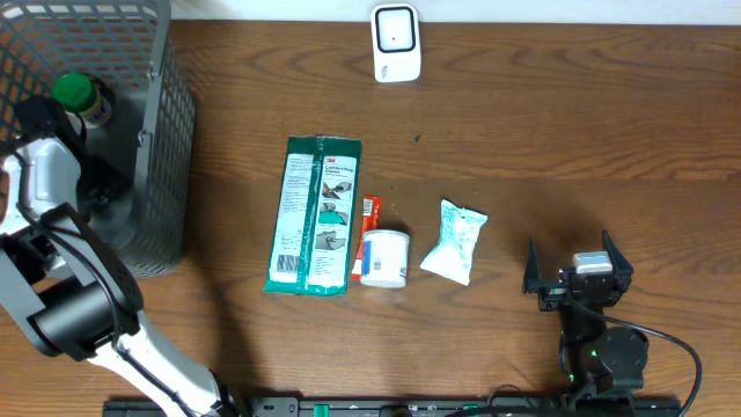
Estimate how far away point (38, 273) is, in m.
0.515
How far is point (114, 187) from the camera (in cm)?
81.9
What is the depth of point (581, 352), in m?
0.644
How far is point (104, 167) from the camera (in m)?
0.823
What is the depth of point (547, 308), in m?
0.746
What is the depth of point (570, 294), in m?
0.695
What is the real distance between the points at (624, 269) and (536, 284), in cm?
11.4
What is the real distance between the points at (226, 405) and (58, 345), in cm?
25.5
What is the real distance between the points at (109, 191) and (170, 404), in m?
0.363
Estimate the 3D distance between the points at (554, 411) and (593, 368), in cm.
11.1
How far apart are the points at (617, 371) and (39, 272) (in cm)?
61.1
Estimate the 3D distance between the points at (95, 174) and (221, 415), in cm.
38.0
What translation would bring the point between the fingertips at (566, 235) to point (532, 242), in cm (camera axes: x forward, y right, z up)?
-0.5, -5.2, -1.0
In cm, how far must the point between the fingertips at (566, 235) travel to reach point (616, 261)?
8.0
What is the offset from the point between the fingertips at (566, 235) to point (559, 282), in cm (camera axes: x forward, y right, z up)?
-6.1, -3.2, -5.9
